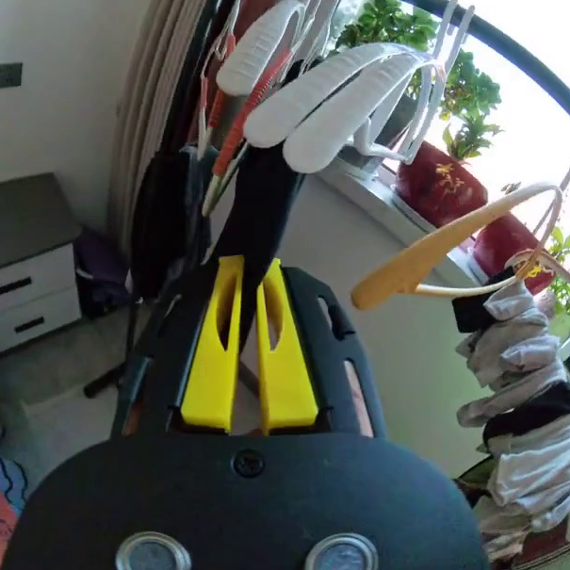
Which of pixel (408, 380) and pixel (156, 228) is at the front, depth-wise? Pixel (156, 228)
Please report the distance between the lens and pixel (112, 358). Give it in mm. Roughly 912 millimeters
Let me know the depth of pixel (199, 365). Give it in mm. Roughly 70 millimeters
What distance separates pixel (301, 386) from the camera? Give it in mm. Roughly 69 millimeters
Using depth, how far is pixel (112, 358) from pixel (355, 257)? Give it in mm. Roughly 983 millimeters
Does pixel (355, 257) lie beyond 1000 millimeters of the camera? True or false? False
